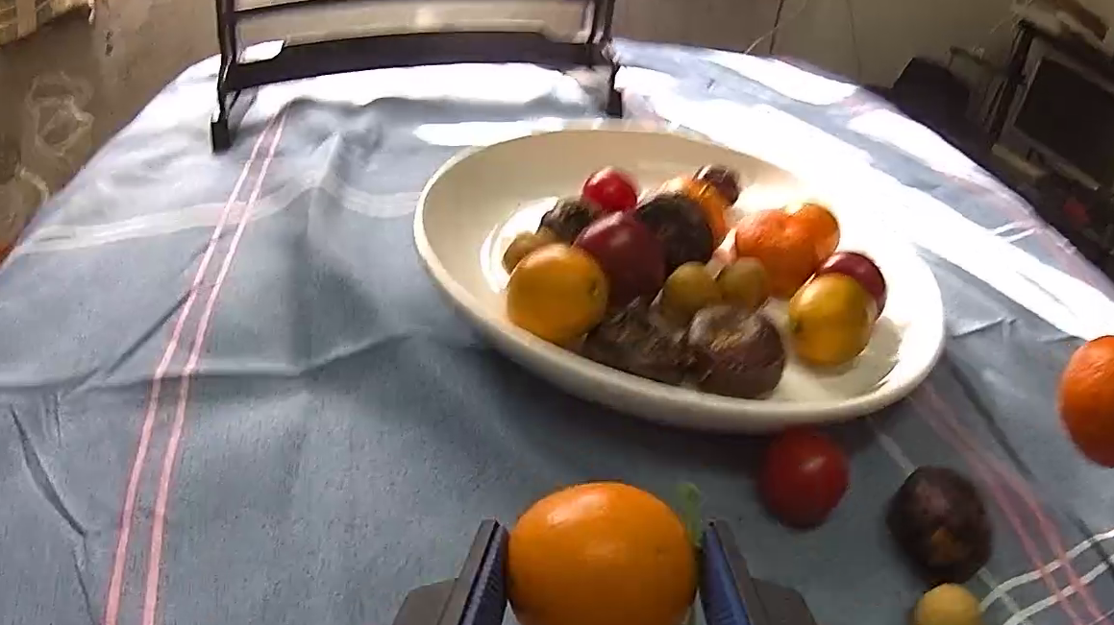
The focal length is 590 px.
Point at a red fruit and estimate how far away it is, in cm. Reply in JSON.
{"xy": [804, 478], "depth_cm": 17.9}
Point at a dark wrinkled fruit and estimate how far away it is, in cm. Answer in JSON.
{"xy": [938, 523], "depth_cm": 16.8}
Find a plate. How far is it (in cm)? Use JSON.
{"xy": [456, 224], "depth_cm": 26.7}
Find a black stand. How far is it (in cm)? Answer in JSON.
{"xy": [417, 51], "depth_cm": 44.4}
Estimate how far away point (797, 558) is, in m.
0.18
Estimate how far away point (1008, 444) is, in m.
0.24
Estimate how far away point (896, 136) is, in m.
0.60
